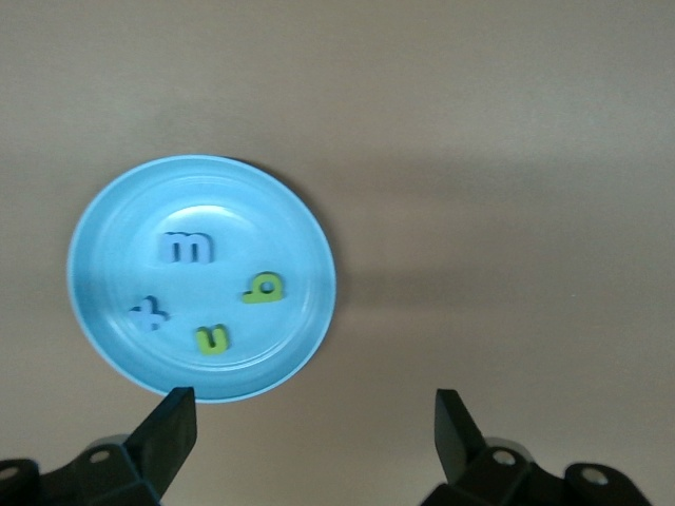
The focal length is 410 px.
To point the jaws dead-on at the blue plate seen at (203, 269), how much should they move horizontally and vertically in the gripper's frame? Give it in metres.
Left: 0.10 metres, up: 0.04 metres
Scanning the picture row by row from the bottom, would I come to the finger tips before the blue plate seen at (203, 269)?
Yes
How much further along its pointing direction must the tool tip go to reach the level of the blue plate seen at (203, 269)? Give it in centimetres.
17 centimetres
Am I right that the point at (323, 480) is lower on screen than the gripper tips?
Yes
